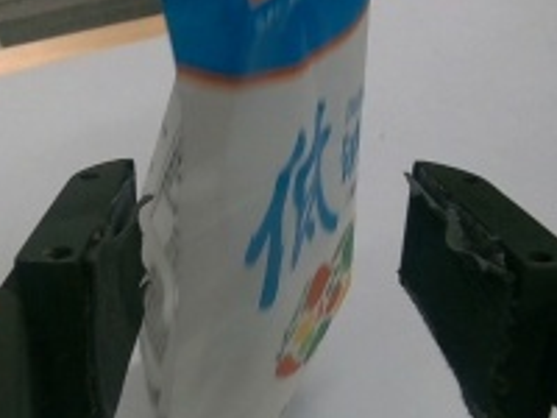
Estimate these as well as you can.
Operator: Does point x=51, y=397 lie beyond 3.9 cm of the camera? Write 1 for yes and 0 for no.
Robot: 1
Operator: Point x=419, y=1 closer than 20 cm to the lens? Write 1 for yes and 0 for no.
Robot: 0
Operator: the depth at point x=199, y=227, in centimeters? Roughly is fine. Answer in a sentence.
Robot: Relative to the camera, point x=199, y=227 sits at a depth of 10 cm.
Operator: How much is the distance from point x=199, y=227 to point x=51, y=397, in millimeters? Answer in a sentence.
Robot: Measured in 3D, the distance from point x=199, y=227 to point x=51, y=397 is 36 mm.
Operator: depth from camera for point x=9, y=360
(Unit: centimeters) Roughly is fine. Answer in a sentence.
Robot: The depth of point x=9, y=360 is 6 cm.
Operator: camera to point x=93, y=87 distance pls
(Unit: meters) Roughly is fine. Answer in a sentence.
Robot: From where the picture was taken, point x=93, y=87 is about 0.32 m away.
